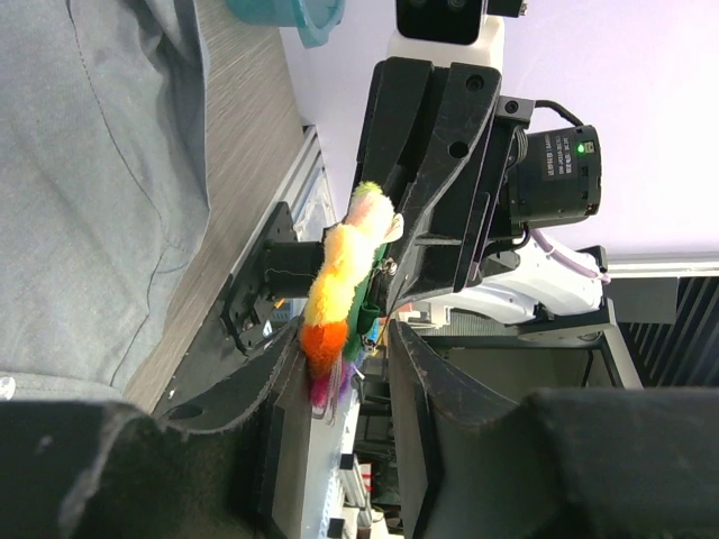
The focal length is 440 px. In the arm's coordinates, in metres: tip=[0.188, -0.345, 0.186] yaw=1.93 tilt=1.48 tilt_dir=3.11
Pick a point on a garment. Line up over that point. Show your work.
Garment: pixel (106, 210)
Where the gripper would land: (350, 325)
Error right in the picture ≈ 0.059 m (as if seen from straight overhead; perspective puts the point's pixel left of the landing spot)
Error up in the picture ≈ 0.087 m
Picture right, in the arm's axes = (cos(yaw), sin(yaw)) = (cos(1.93), sin(1.93)) = (-0.352, 0.936)
Picture up, in the arm's axes = (-sin(yaw), cos(yaw)) = (-0.936, -0.352)
Move = error right · picture right + error up · picture up = 0.059 · (-0.352, 0.936) + 0.087 · (-0.936, -0.352) = (-0.102, 0.025) m
New position = tip + move = (0.188, -0.345) + (-0.102, 0.025) = (0.086, -0.320) m
Length of the move = √((-0.102)² + 0.025²) = 0.105 m
Lined up before moving (within 0.02 m)? 0.105 ≥ 0.02, so no
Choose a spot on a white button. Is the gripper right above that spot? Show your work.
White button: pixel (6, 382)
Where the gripper would land: (350, 325)
Error right in the picture ≈ 0.017 m (as if seen from straight overhead; perspective puts the point's pixel left of the landing spot)
Error up in the picture ≈ -0.016 m
Picture right, in the arm's axes = (cos(yaw), sin(yaw)) = (cos(1.93), sin(1.93)) = (-0.352, 0.936)
Picture up, in the arm's axes = (-sin(yaw), cos(yaw)) = (-0.936, -0.352)
Move = error right · picture right + error up · picture up = 0.017 · (-0.352, 0.936) + (-0.016) · (-0.936, -0.352) = (0.009, 0.022) m
New position = tip + move = (0.188, -0.345) + (0.009, 0.022) = (0.197, -0.323) m
Length of the move = √(0.009² + 0.022²) = 0.024 m
Lined up (within 0.02 m)? 0.024 ≥ 0.02, so no
